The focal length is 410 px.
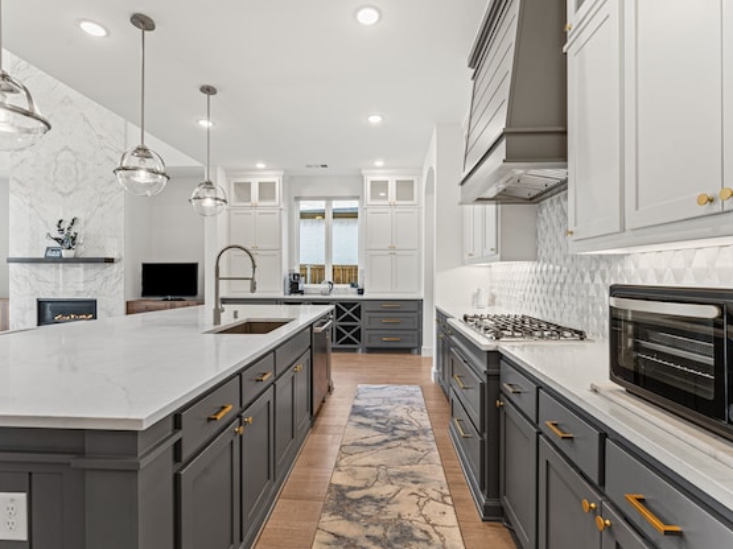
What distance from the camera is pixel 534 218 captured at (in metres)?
3.02

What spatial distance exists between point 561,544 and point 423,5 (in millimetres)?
2840

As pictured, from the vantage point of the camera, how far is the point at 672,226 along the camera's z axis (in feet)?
3.68

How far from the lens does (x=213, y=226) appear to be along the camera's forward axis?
6.50 m

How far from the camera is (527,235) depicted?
3033 millimetres

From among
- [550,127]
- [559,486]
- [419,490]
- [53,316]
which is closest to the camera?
[559,486]

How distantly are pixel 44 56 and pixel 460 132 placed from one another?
12.3ft

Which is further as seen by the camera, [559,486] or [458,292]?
[458,292]

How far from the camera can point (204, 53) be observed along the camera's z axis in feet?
10.2

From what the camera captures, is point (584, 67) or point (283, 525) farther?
point (283, 525)

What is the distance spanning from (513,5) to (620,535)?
7.08ft

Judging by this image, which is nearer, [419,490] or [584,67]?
[584,67]

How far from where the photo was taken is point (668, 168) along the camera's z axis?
44.1 inches

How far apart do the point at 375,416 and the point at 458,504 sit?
56.5 inches

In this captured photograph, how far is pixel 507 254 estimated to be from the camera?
120 inches

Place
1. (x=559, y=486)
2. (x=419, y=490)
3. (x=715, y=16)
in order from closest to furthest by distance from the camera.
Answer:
(x=715, y=16) < (x=559, y=486) < (x=419, y=490)

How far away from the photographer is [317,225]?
7333 mm

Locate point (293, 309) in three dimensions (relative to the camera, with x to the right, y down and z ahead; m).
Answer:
(-0.66, 0.32, 3.74)

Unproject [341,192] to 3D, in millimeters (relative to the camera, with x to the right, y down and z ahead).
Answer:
(-436, -1438, 7205)

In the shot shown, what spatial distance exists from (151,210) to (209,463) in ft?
23.7

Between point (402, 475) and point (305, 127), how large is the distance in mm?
3786

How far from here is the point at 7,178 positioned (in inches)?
296

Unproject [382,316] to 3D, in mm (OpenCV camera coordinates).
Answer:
(248, 647, 6406)
